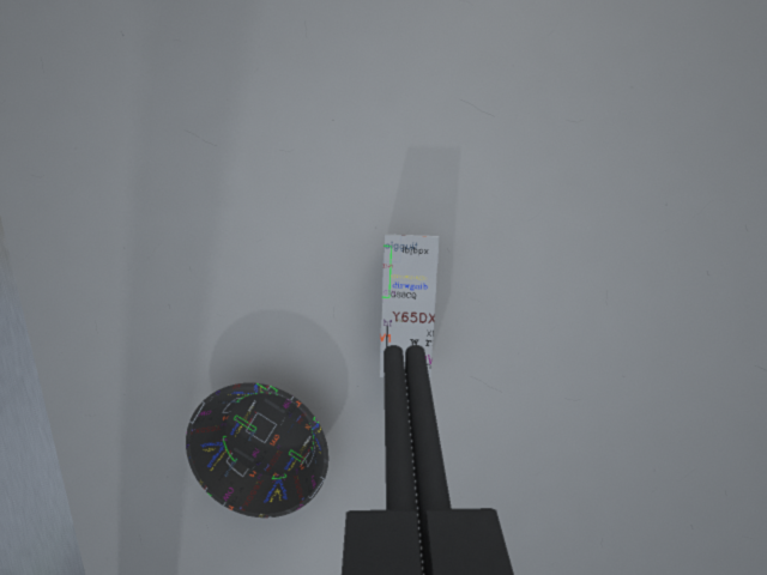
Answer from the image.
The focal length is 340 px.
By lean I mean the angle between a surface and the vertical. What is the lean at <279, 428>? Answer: about 90°
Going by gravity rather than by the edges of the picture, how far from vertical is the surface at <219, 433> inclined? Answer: about 38°
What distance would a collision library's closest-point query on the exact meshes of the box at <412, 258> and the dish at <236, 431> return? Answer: about 71 mm
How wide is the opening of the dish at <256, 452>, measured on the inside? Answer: about 127 mm
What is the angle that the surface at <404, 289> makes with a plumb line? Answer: about 90°
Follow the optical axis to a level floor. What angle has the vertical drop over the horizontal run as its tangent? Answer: about 80°
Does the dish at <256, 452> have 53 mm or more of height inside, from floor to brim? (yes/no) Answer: no
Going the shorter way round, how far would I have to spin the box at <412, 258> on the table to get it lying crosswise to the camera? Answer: about 88°
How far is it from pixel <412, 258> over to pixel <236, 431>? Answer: about 252 mm
